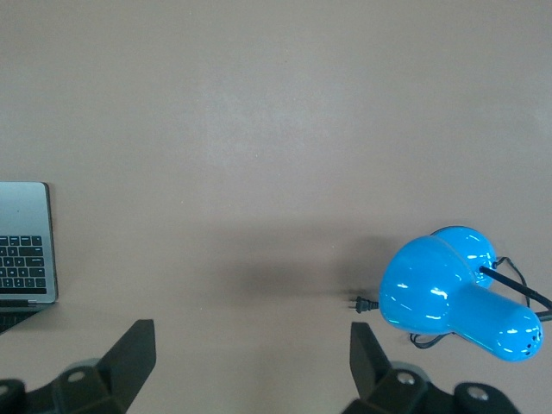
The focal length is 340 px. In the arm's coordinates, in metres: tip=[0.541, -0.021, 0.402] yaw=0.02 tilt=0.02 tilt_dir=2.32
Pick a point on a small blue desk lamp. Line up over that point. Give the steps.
Small blue desk lamp: pixel (437, 279)
Going straight down, the gripper lands at: (272, 219)
Error right in the picture ≈ 0.173 m
Error up in the picture ≈ -0.032 m
Picture right, in the arm's axes = (cos(yaw), sin(yaw)) = (cos(0.02), sin(0.02)) = (1.000, 0.020)
Picture up, in the arm's axes = (-sin(yaw), cos(yaw)) = (-0.020, 1.000)
Move = error right * picture right + error up * picture up = 0.173 * (1.000, 0.020) + (-0.032) * (-0.020, 1.000) = (0.174, -0.029) m
New position = tip + move = (0.541, -0.021) + (0.174, -0.029) = (0.715, -0.050) m
Length of the move = sqrt(0.174^2 + (-0.029)^2) = 0.176 m
Lined up to begin with (within 0.02 m)? 0.176 >= 0.02, so no
